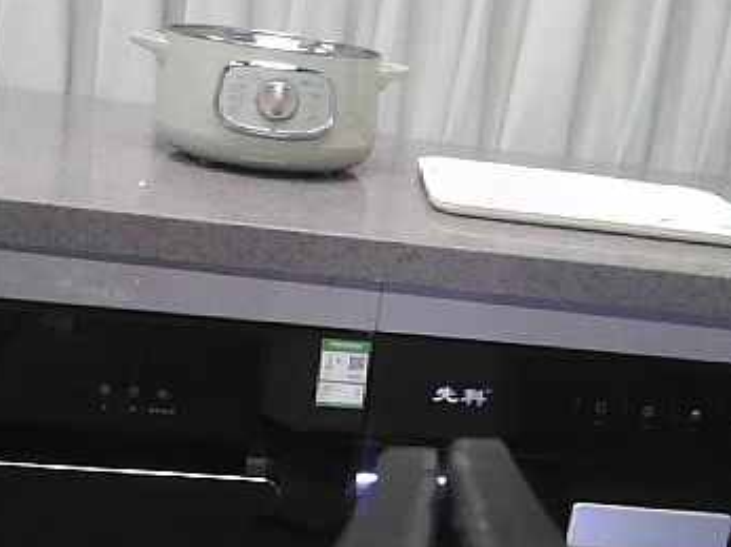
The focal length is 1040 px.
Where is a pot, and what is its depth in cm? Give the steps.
Position in the image: (245, 97)
Opposite edges: (158, 84), (377, 115)
Size in the image = sqrt((377 - 158)**2 + (115 - 84)**2) = 221 px
Physical size ~ 23.2 cm
Depth = focal length * physical size / size in the image = 1040 * 23.2 / 221 = 109.2 cm
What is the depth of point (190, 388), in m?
0.931
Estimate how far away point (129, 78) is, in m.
1.472
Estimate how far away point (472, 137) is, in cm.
153.7
